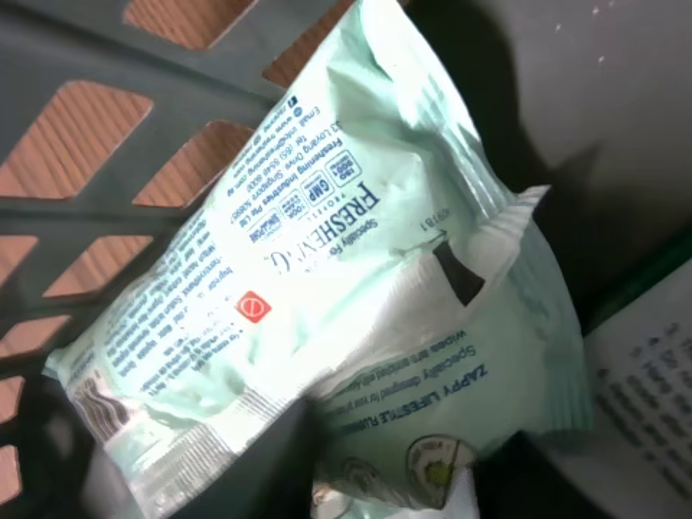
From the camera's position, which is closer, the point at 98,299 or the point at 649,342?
the point at 649,342

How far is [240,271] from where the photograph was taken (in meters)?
0.093

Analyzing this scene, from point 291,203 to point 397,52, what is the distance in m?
0.032

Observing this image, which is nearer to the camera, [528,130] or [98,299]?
[528,130]

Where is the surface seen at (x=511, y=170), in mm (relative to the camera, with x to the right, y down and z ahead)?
(32, -17, 88)

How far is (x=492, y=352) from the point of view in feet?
0.240

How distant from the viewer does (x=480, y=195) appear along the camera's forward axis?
3.07 inches

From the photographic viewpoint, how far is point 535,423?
0.074 metres

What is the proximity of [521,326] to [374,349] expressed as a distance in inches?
0.96

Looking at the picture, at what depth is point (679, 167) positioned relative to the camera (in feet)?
0.246

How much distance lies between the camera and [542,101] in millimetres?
84

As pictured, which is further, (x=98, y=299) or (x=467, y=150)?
(x=98, y=299)

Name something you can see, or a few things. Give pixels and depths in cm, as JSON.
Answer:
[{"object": "pale green packet", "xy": [343, 245], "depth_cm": 8.2}]

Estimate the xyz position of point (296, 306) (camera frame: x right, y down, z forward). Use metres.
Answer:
(-0.009, 0.009, 0.088)

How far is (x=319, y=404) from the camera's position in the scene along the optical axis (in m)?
0.083

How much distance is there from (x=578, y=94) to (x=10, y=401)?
16.5 cm

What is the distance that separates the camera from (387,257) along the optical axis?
0.079 metres

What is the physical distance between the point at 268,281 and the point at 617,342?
0.066 metres
